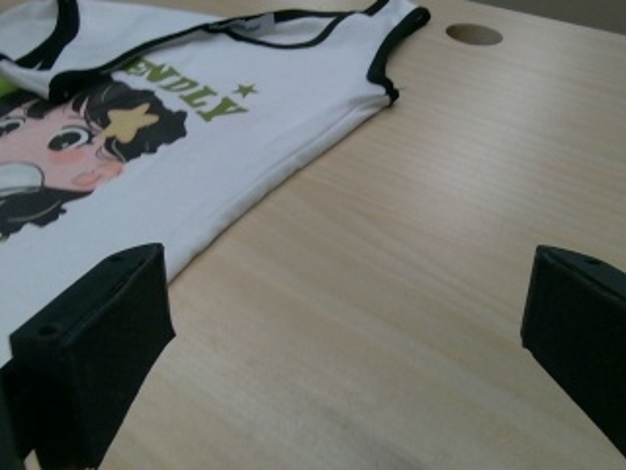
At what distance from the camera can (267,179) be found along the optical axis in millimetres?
222

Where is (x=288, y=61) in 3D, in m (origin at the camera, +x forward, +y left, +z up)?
(0.324, 0.019, 0.132)

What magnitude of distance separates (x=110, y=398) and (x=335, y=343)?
10.6 centimetres

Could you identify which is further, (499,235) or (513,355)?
(499,235)

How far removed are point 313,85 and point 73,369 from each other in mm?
271

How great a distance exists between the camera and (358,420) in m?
0.15

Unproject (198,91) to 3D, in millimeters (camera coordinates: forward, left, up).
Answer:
(287, 78, 98)

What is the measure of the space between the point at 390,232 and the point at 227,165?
0.310 feet

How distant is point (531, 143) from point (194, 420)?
0.24m

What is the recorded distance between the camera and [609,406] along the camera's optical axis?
0.07 metres

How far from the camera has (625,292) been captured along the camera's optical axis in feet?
0.24

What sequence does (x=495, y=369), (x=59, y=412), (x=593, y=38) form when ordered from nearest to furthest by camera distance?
(x=59, y=412), (x=495, y=369), (x=593, y=38)

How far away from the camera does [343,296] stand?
18.0 centimetres

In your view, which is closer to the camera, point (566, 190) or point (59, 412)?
point (59, 412)

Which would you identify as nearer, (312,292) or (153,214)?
(312,292)

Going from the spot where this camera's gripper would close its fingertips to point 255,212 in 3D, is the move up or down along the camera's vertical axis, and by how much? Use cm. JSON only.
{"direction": "up", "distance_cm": 2.0}

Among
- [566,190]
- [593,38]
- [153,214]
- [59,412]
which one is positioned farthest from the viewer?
[593,38]

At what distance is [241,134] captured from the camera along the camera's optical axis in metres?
0.25

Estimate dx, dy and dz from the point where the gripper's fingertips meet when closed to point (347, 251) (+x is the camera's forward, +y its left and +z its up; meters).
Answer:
(0.086, -0.009, 0.001)

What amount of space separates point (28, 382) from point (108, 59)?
312mm

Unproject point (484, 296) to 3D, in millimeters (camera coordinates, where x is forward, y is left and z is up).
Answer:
(183, -73, -26)

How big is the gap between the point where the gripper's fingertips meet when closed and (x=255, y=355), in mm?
67

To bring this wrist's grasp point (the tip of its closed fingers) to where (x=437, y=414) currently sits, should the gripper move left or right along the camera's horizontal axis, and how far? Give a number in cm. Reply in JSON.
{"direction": "right", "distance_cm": 3.7}

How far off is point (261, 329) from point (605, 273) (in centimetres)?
12.0

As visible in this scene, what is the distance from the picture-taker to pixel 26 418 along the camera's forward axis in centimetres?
6.0

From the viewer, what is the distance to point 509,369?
161 millimetres

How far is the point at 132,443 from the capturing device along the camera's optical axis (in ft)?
0.45
